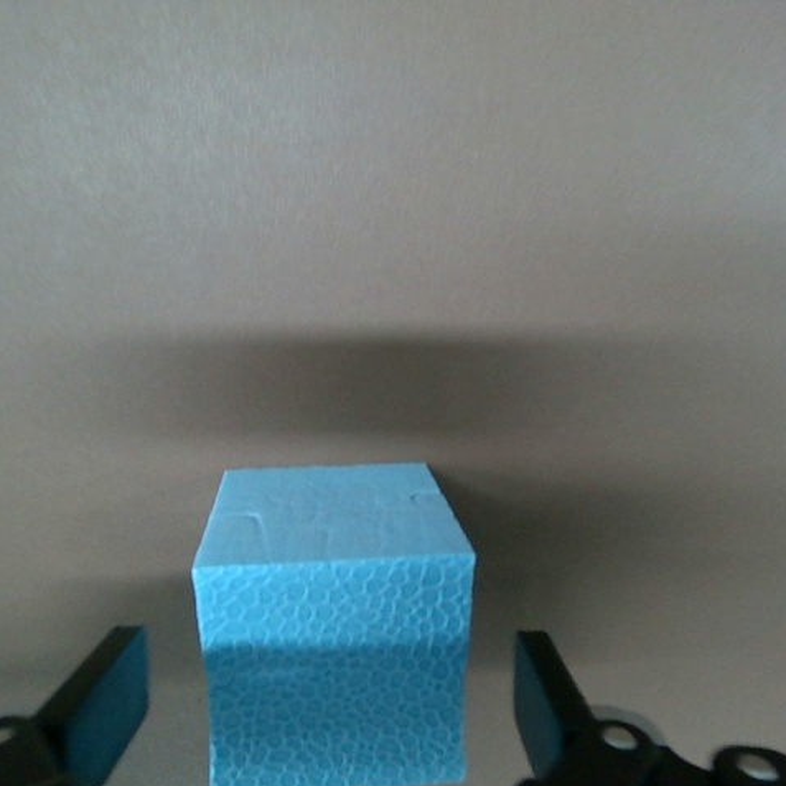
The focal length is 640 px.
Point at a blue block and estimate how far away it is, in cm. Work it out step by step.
Pixel: (332, 572)
Endpoints: (200, 633), (468, 623)
Apparent span = √((468 - 200)² + (633 - 623)²) = 268 px
Real span ≈ 5.6 cm
Distance from the camera = focal length · real span / apparent span = 640 · 5.6 / 268 = 13.4 cm
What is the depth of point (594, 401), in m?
0.187
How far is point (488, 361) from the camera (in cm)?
18.0
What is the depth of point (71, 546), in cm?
18.1
